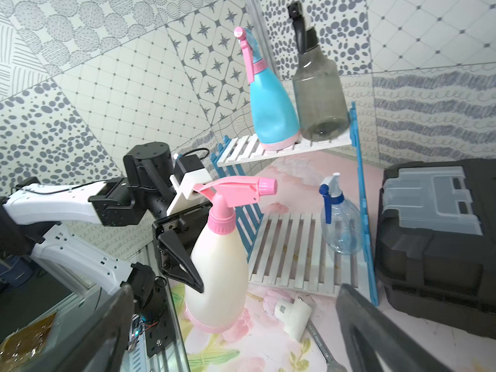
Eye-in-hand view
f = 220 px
[INFO] horizontal and vertical fingertip correction for the white pipe fitting: Right: 11 cm / down: 32 cm.
[INFO] the white pipe fitting ahead of fingertips along the gripper's axis: 19 cm.
[INFO] the blue trigger distance along gripper axis: 29 cm.
